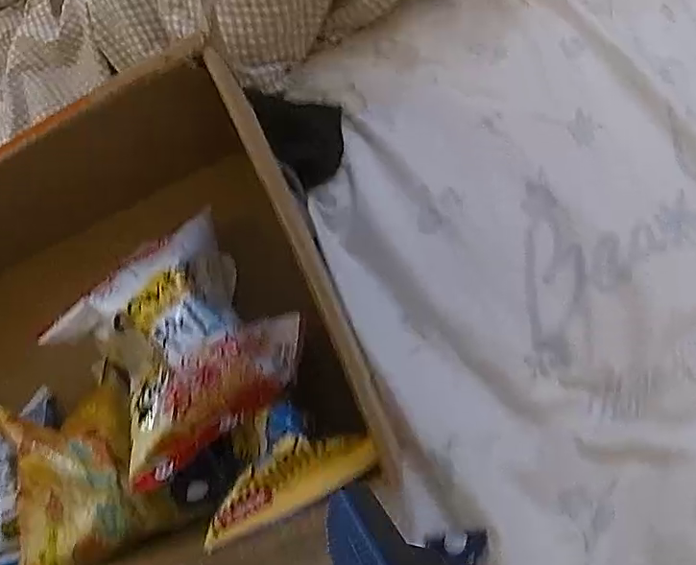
Question: What's the camera depth reading for the point at (181, 339)?
1. 217 mm 2. 152 mm
Answer: 1

Question: how far away is the point at (1, 96) from the camera in this shot
1. 317 mm 2. 519 mm
Answer: 2

Question: Is the point at (118, 443) out past 300 mm from the camera?
1. No 2. Yes
Answer: 1

